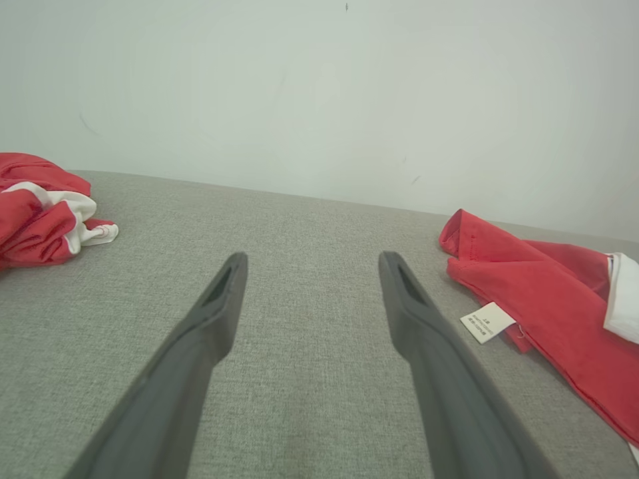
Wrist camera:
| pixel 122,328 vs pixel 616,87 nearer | pixel 122,328 |
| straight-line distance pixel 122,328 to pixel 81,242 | 10.4 centimeters |
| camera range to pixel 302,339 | 21.6 centimeters |
